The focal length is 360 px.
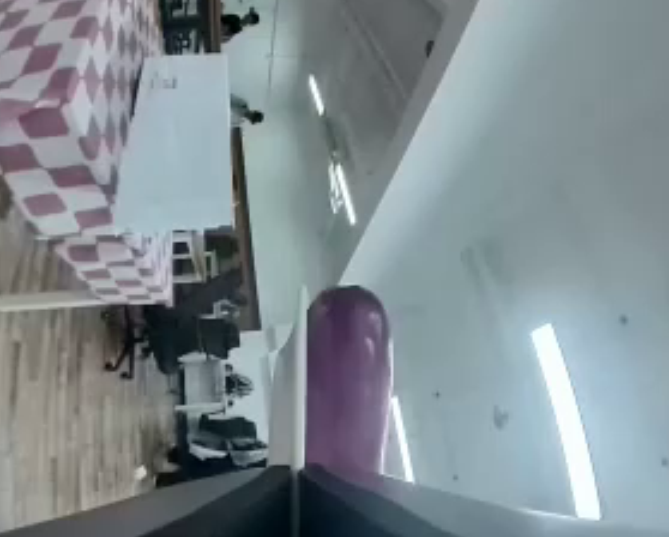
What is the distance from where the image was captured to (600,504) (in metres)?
1.599

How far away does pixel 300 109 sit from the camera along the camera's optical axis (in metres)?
6.388

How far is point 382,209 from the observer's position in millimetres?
2965

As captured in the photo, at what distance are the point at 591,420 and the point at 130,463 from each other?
3.780 meters

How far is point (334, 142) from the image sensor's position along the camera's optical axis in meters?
6.378

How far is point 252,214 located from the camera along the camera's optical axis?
5838 millimetres

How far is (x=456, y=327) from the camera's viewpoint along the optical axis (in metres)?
4.246

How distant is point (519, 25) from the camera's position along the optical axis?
5.448 ft

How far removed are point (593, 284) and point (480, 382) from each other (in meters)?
1.709

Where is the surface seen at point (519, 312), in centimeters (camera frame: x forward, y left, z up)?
(338.7, -180.3, -41.4)

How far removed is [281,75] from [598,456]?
23.304 feet

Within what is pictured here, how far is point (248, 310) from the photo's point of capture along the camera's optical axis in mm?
5729

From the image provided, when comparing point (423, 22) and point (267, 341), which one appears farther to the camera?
point (267, 341)

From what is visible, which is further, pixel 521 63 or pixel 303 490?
pixel 521 63

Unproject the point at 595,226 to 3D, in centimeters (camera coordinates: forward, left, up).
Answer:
(260.2, -206.2, 34.6)

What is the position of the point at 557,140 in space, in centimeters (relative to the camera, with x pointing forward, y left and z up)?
(255.2, -171.6, 98.5)

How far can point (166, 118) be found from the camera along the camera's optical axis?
82.5 cm

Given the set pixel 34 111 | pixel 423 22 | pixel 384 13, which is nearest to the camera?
pixel 34 111

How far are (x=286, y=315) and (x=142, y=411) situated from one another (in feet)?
9.730

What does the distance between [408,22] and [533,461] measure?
5.550m

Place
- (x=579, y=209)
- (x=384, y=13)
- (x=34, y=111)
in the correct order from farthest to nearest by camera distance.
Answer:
1. (x=384, y=13)
2. (x=579, y=209)
3. (x=34, y=111)

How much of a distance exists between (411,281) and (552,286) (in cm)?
173.1

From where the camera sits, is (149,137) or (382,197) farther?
(382,197)
